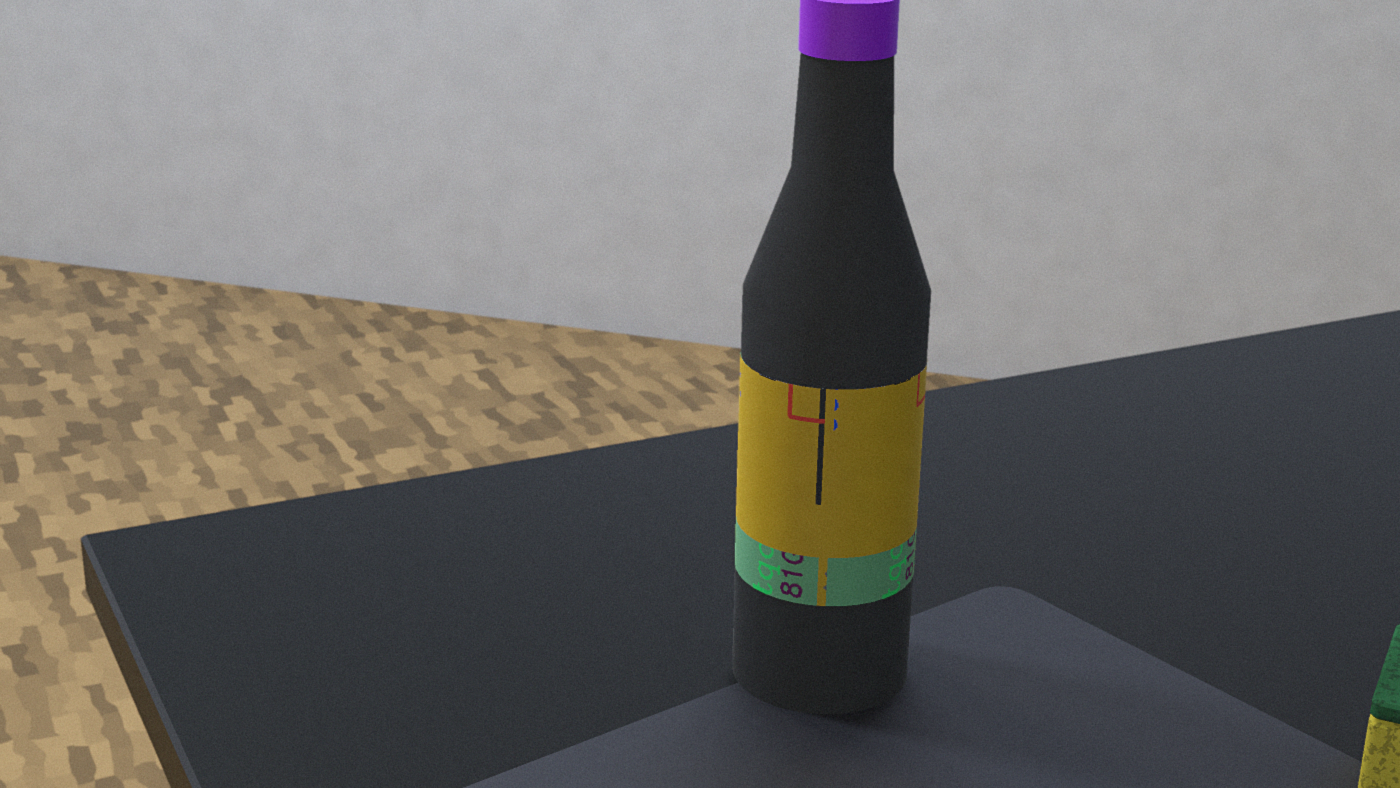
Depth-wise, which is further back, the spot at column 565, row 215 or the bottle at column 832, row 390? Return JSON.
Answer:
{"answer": "spot at column 565, row 215"}
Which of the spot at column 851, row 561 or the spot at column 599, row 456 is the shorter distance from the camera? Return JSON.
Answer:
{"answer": "spot at column 851, row 561"}
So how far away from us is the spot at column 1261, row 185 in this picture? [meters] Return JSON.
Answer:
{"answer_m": 3.05}
